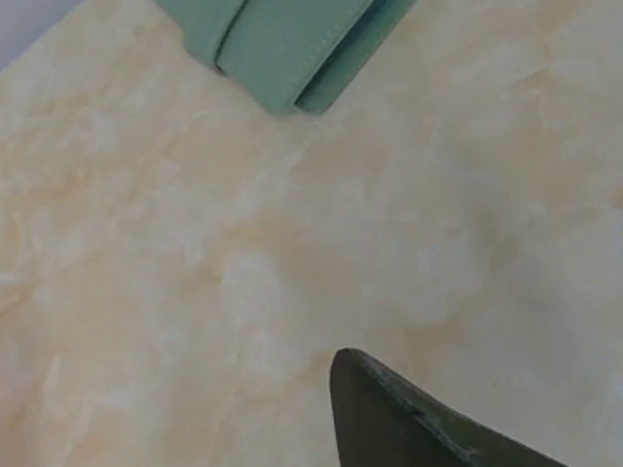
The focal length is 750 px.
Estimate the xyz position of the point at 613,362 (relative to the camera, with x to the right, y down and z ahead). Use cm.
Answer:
(7.7, 3.4, 20.8)

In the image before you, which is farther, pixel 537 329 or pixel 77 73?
pixel 77 73

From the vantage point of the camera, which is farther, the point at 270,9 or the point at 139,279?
the point at 139,279

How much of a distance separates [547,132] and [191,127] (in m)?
0.131

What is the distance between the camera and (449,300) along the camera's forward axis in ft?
0.757

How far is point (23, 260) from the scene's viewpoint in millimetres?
320

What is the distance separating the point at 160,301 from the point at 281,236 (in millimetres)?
56

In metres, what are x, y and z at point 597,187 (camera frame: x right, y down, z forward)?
(0.077, -0.012, 0.221)

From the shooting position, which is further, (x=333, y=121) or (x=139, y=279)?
(x=139, y=279)

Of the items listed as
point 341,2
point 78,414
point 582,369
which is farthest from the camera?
point 78,414

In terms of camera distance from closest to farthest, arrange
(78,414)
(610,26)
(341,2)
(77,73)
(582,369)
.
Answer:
(582,369), (610,26), (341,2), (78,414), (77,73)

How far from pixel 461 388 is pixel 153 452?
0.114 m

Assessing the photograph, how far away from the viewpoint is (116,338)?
0.935 ft

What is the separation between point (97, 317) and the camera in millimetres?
292

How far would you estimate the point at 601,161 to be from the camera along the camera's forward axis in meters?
0.222

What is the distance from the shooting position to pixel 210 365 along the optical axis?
26.3cm

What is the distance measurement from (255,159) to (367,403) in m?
0.163

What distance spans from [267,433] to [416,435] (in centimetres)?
15.2

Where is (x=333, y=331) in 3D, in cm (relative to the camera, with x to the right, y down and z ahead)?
(0.6, 3.2, 24.5)

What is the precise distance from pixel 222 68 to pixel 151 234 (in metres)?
0.069

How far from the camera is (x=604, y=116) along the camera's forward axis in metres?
0.225

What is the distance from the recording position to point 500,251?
0.228 m

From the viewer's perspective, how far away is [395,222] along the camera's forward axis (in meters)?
0.245
